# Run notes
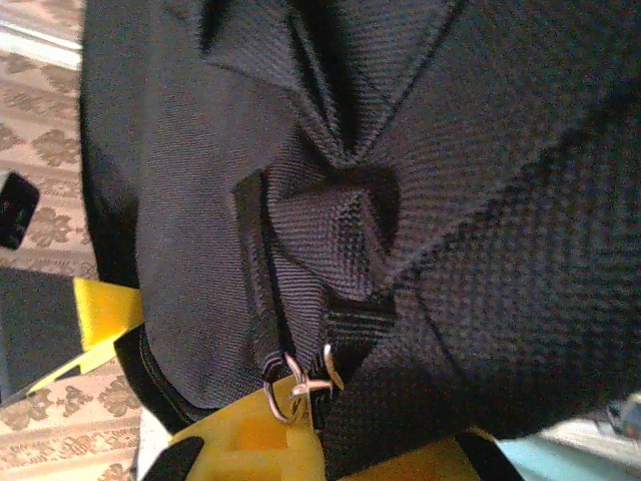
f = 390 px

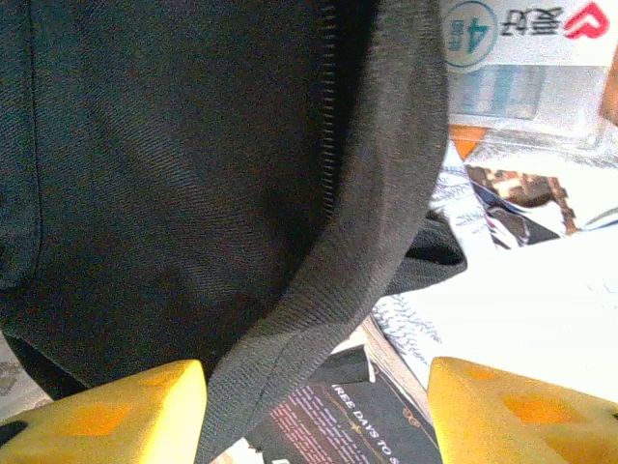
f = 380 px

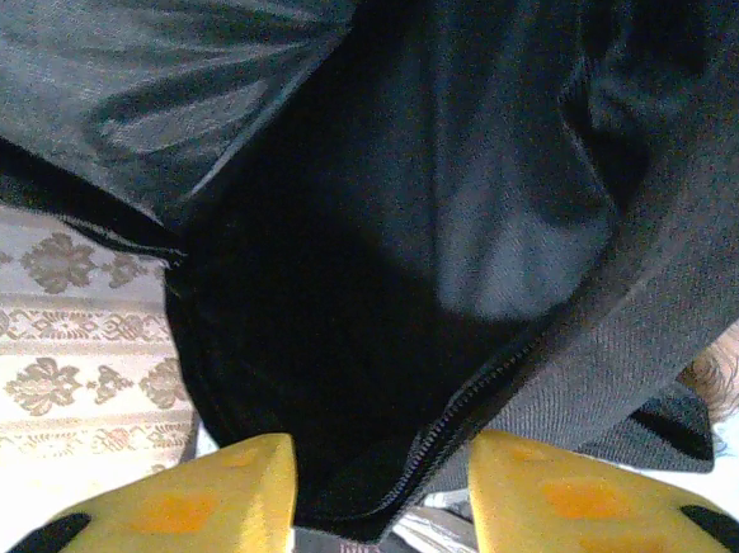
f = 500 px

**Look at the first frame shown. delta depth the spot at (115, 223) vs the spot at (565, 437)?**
The distance from the camera to the spot at (115, 223) exceeds that to the spot at (565, 437) by 0.123 metres.

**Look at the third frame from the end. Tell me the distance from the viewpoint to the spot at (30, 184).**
The distance from the camera to the spot at (30, 184) is 0.238 metres.

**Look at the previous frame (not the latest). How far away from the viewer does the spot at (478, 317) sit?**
The camera sees the spot at (478, 317) at a depth of 0.184 metres.

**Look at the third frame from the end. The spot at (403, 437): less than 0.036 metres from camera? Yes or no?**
no

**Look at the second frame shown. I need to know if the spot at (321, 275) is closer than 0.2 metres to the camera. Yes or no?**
yes

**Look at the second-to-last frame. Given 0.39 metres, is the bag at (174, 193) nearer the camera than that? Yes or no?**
yes

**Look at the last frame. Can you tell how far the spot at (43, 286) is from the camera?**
The spot at (43, 286) has a depth from the camera of 0.546 metres.

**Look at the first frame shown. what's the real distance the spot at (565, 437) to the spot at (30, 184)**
A string stretched from the spot at (565, 437) to the spot at (30, 184) would measure 0.296 metres.

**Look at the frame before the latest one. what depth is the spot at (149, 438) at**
The spot at (149, 438) has a depth from the camera of 0.064 metres.

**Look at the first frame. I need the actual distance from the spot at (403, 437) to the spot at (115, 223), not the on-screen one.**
Measured in 3D, the distance from the spot at (403, 437) to the spot at (115, 223) is 0.231 metres.

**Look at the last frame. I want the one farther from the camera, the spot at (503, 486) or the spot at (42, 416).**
Of the spot at (503, 486) and the spot at (42, 416), the one with the larger depth is the spot at (42, 416).

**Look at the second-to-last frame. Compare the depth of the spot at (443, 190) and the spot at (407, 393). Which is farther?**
For the spot at (443, 190) versus the spot at (407, 393), the deeper object is the spot at (407, 393).

